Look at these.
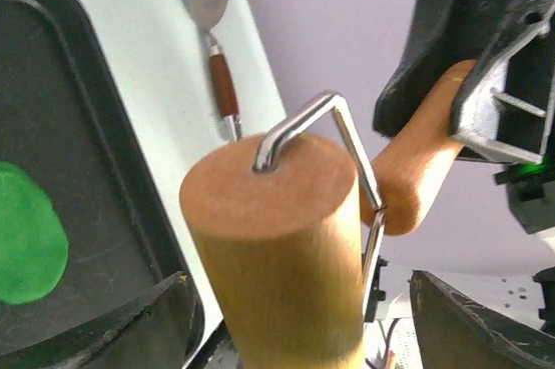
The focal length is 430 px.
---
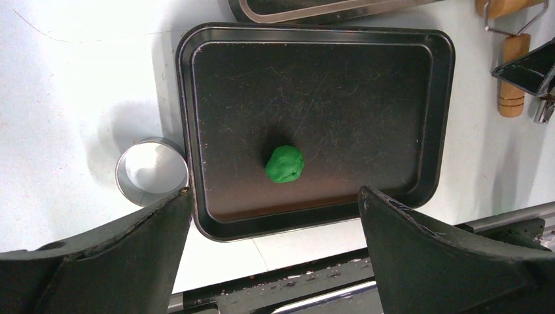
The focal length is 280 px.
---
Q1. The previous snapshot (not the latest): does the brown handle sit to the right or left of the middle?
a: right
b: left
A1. a

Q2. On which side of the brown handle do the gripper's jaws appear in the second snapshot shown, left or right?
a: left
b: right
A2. a

